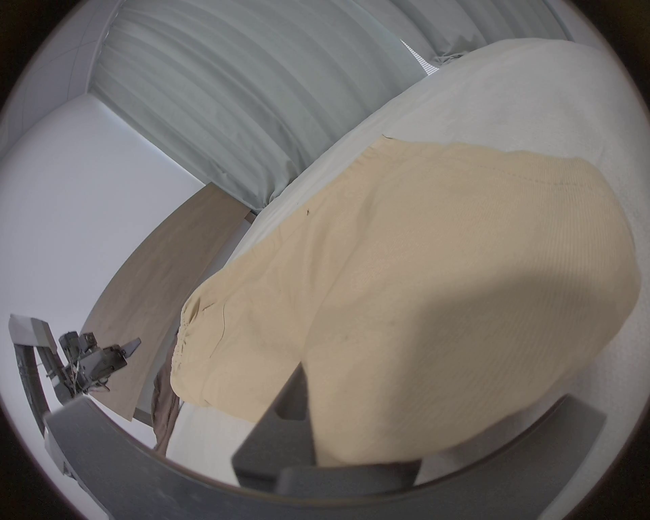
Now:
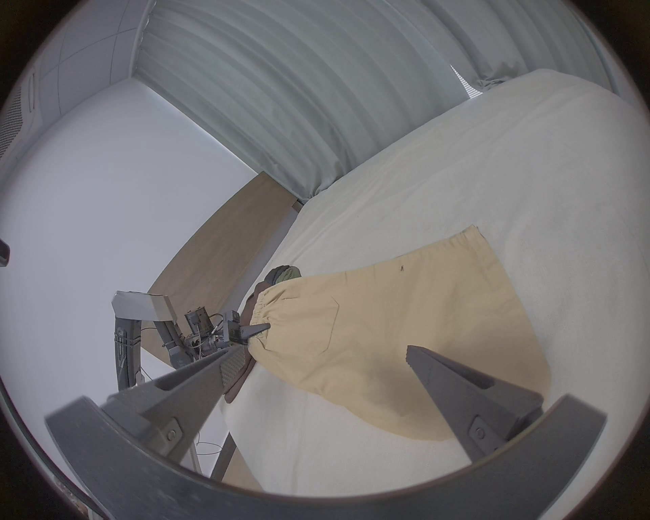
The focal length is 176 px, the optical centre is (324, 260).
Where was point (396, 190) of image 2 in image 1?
[346, 159]
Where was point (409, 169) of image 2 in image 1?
[363, 137]
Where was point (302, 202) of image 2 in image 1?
[255, 213]
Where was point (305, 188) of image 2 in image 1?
[257, 196]
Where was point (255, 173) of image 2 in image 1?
[202, 184]
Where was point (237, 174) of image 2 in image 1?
[184, 188]
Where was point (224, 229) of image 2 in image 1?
[164, 248]
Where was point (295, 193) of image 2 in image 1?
[248, 204]
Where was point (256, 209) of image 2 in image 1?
[201, 223]
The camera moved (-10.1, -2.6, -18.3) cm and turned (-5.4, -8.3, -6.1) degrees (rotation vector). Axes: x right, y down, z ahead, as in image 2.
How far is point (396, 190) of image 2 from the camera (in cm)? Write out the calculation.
In image 1: (346, 159)
Lens distortion: too large to triangulate
Depth by eye ~ 49.4 cm
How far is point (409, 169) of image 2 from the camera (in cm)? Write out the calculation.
In image 1: (363, 137)
Lens distortion: too large to triangulate
Depth by eye ~ 52.6 cm
